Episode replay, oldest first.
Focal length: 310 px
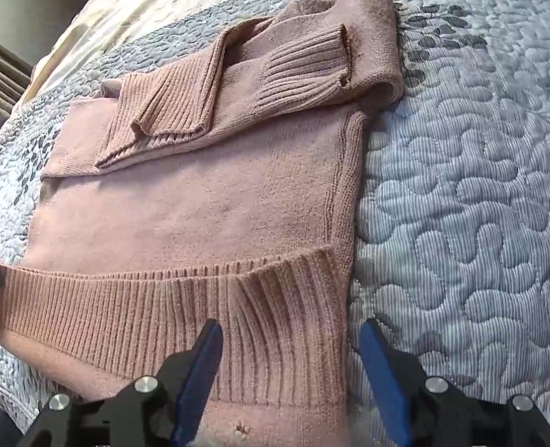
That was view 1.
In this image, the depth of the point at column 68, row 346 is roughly two hundred thirteen millimetres.
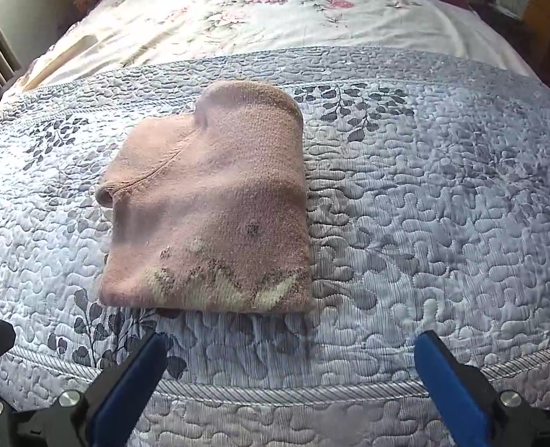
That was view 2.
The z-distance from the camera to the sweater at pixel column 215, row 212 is two hundred eighty-four millimetres.
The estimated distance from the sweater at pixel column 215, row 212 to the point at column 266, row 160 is sixty-nine millimetres.
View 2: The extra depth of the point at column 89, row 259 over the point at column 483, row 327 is seventy-five millimetres.
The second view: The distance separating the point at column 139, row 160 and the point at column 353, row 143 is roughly two hundred seventy-three millimetres.
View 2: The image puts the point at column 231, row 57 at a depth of six hundred one millimetres.
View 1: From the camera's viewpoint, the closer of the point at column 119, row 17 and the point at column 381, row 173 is the point at column 381, row 173.
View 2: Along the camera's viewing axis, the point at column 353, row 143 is three hundred ninety-eight millimetres out.
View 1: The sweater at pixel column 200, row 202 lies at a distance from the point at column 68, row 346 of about one hundred seventy-six millimetres.
